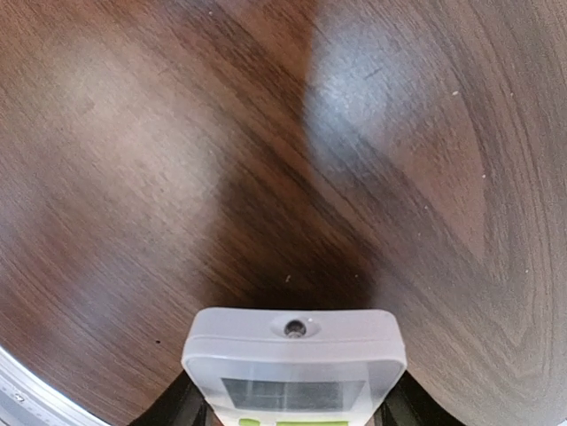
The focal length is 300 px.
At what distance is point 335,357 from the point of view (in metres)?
0.064

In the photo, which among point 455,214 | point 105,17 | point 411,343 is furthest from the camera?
point 411,343

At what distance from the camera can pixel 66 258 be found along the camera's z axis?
3.56 inches

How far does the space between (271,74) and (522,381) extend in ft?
0.774

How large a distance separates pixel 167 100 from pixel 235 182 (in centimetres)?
2.7

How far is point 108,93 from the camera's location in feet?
0.215

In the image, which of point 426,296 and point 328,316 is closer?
point 328,316

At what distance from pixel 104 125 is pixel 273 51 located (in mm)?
49

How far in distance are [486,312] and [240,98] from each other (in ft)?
0.402

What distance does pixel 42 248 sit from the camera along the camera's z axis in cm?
8.9

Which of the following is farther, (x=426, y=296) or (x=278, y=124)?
(x=426, y=296)

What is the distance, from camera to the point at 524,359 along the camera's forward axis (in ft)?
0.413

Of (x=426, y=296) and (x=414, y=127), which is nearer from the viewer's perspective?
(x=414, y=127)

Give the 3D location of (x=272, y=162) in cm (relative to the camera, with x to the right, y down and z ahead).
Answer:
(-0.4, -1.2, 7.5)

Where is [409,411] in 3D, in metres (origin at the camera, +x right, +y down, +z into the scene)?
(0.032, 0.052, 0.062)

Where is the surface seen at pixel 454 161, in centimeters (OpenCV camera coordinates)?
(4.6, -1.4, 7.4)

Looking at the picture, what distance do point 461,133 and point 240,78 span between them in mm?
59

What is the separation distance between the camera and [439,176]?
0.076 meters

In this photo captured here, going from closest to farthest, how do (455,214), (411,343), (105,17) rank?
(105,17), (455,214), (411,343)

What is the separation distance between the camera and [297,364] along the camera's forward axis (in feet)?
0.208

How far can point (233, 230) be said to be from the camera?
8.4 centimetres

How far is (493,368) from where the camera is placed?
12.6 centimetres
